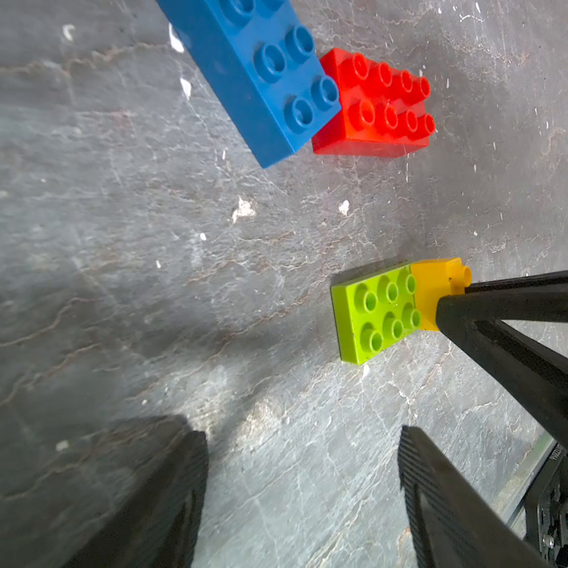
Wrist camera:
forward reach from the gripper tips to the blue brick at <249, 42> (cm): 5
the lime green brick at <378, 316> side-to-side offset relative to the gripper (cm; positive means right): 3
TCP lateral offset to the yellow brick at <441, 275> (cm; positive means right): 6
left or right from the fingertips to the blue brick at <249, 42>: left
